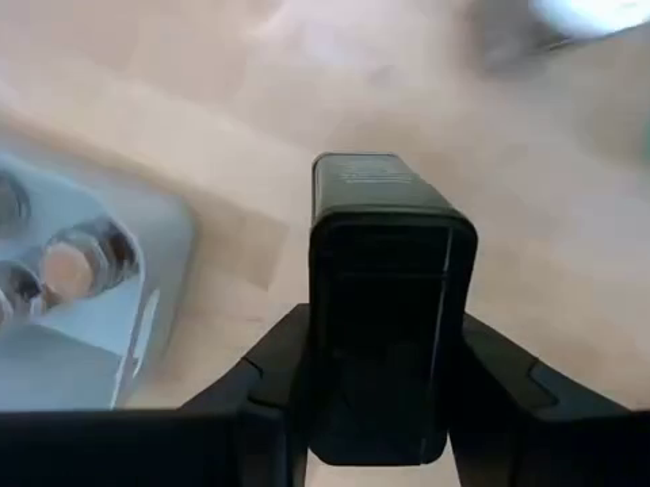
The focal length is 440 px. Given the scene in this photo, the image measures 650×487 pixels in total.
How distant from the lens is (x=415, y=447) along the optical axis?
0.301 ft

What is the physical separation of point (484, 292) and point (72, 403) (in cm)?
25.8

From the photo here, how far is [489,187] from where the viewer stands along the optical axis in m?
0.250

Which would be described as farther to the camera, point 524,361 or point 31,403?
point 31,403

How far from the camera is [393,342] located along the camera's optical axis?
84 mm

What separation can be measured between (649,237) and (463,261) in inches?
9.25

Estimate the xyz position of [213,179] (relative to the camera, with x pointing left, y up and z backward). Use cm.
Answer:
(6.7, 3.9, -26.7)

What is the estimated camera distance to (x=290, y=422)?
0.220 ft

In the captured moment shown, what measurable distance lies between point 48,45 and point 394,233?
0.272 m

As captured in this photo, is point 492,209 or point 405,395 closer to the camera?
point 405,395

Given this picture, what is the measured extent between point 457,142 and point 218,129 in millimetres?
138

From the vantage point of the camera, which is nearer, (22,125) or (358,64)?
(358,64)

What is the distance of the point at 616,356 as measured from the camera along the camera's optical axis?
0.270 meters

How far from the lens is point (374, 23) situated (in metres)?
0.233

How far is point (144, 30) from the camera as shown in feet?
0.810

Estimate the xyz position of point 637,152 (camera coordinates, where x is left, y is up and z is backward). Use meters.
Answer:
(-0.173, 0.051, -0.236)

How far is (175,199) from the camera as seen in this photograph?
273 millimetres
